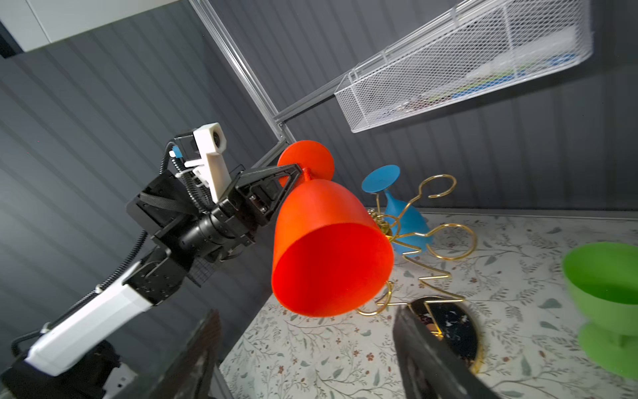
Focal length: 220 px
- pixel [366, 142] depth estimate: 746 mm
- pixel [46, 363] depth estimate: 315 mm
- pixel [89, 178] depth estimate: 608 mm
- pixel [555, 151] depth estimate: 461 mm
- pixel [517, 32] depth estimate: 300 mm
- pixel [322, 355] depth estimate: 566 mm
